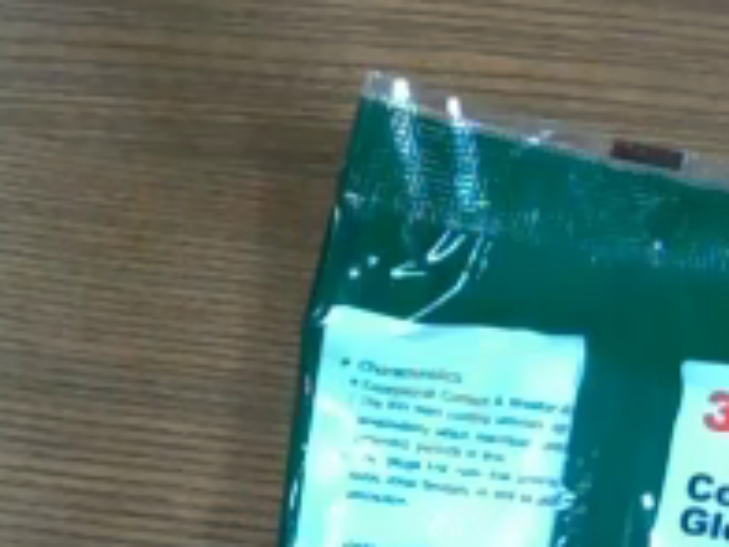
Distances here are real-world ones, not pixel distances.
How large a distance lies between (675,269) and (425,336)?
0.051m

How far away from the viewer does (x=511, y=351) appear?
0.234 m

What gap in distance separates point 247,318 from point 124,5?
6.8 cm

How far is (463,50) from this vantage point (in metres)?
0.260

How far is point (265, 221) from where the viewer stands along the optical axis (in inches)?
9.77

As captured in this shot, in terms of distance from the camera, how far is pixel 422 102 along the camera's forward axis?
0.257m

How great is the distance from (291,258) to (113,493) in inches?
2.34

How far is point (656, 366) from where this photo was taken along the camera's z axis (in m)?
0.237

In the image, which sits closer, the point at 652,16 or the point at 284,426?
the point at 284,426

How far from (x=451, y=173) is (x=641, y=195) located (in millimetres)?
38

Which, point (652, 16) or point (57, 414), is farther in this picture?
point (652, 16)

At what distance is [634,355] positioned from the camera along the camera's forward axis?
237 mm

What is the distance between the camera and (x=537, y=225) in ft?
0.773

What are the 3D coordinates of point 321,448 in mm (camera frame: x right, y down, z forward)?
(-8, 34, 229)

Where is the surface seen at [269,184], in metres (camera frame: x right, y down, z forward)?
(-0.020, -0.018, 0.249)

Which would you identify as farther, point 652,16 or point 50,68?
point 652,16

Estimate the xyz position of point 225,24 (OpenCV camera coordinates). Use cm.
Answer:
(-2.9, -5.1, 25.2)

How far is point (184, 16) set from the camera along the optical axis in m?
0.251

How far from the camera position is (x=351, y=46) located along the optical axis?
0.256 meters

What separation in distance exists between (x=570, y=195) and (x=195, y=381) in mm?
82

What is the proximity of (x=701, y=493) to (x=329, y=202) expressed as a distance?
0.094 metres
